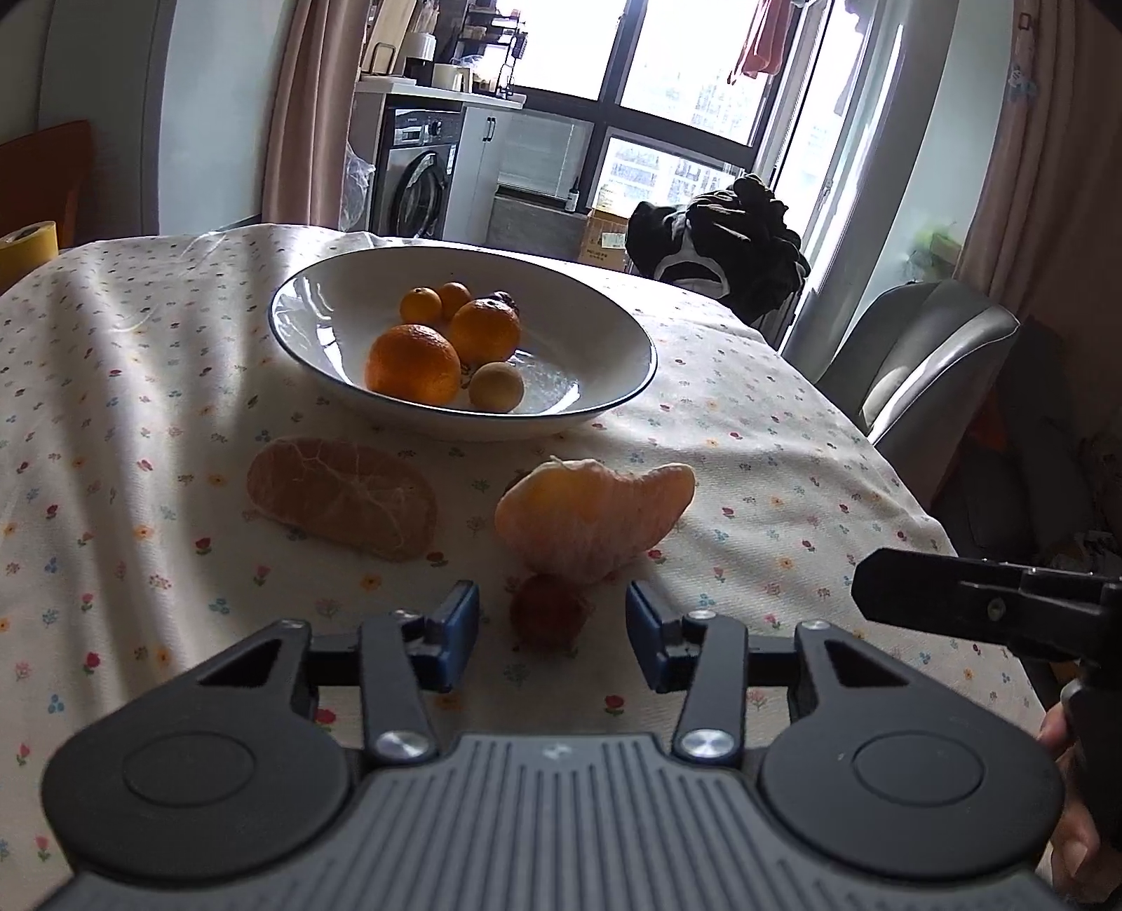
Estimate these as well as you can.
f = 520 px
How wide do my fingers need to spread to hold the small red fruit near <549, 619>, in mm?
24 mm
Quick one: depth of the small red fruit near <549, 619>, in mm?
158 mm
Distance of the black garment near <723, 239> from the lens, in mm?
1066 mm
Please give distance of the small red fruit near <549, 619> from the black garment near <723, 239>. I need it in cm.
114.0 cm
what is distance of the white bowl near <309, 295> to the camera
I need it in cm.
25.8 cm
